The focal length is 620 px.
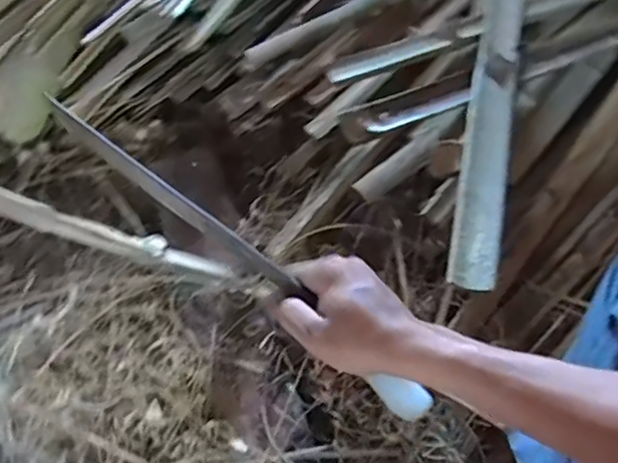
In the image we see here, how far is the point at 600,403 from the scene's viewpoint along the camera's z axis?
0.390 metres

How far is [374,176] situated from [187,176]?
344 mm

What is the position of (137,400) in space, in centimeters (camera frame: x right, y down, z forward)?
(-23.5, 23.2, 84.7)

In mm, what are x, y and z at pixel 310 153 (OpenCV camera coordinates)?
(3, -130, 1031)

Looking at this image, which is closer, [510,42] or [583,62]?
[510,42]

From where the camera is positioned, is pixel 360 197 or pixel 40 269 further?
pixel 40 269

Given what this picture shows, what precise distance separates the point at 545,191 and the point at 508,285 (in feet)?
0.488

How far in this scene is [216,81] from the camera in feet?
3.721

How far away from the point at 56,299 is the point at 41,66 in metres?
0.478

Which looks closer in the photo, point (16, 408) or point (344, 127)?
point (344, 127)

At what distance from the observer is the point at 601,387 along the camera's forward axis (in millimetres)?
404

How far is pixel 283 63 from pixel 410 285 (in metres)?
0.410

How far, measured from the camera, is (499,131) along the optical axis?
0.729 meters

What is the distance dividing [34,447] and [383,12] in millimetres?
808

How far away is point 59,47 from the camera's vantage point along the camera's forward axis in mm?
1139

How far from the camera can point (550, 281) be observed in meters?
0.851

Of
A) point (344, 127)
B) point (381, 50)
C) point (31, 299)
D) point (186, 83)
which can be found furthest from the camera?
point (186, 83)

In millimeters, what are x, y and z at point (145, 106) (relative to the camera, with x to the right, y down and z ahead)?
(-304, -233, 1149)

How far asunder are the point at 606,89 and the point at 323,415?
2.014 ft

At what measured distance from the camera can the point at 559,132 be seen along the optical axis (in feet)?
2.955

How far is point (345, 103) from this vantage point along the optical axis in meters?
0.917

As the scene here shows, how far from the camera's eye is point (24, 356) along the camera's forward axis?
90.6 centimetres

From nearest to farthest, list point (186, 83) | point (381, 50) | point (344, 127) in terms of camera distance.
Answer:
point (344, 127), point (381, 50), point (186, 83)
